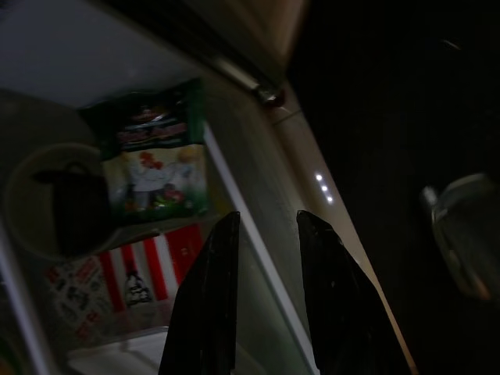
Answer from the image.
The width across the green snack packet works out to 12.2 cm.
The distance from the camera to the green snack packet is 36.8 cm.
